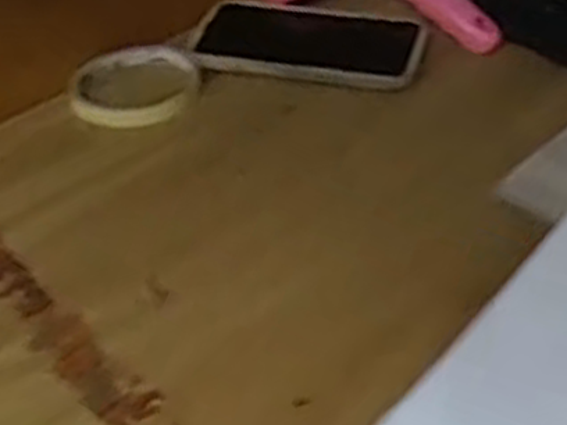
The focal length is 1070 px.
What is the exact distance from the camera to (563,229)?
415mm

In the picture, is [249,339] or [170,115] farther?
[170,115]

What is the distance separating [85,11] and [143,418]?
0.35 metres

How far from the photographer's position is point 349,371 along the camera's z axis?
53.2cm

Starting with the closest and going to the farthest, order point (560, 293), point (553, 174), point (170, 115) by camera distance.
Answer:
1. point (560, 293)
2. point (553, 174)
3. point (170, 115)

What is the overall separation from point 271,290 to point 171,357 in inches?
2.69

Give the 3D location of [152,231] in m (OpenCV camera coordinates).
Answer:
(-0.076, 0.011, 0.626)

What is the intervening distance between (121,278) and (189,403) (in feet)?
0.32

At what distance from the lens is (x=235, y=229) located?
2.037 ft

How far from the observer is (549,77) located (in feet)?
2.42

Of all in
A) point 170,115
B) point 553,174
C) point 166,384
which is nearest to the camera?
point 166,384

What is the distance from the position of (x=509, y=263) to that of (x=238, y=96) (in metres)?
0.23

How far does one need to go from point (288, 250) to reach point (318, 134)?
0.355 feet

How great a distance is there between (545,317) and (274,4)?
0.43m

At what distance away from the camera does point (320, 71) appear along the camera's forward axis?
28.40 inches

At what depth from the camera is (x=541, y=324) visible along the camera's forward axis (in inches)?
16.40

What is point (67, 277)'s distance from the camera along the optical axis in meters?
0.60

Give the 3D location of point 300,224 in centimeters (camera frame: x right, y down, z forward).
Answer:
(1.0, 0.7, 62.0)

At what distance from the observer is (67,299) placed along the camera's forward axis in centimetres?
58.7

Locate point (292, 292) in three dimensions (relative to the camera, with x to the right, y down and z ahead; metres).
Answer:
(0.005, 0.043, 0.580)

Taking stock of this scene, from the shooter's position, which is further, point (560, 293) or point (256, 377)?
point (256, 377)

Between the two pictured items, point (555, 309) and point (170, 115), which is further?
point (170, 115)

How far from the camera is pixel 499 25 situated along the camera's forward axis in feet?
2.46
